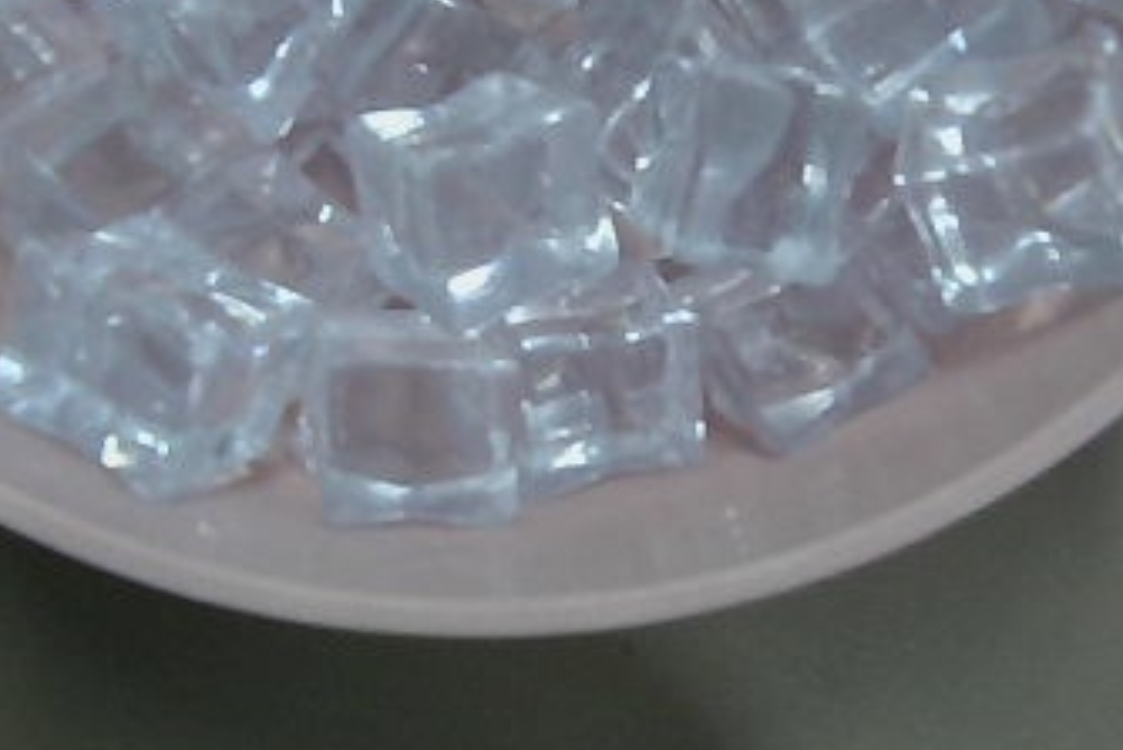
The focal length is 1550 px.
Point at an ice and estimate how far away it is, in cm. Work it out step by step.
Position in the image: (479, 186)
Endpoints: (376, 232), (596, 170)
Span in pixels = √((596 − 376)² + (232 − 170)²) = 229 px
Real span ≈ 2.7 cm
Distance = focal length × real span / span in pixels = 1550 × 2.7 / 229 = 18.3 cm
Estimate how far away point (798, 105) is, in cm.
18.2
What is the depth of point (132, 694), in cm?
24.9
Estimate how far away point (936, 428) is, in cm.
16.3
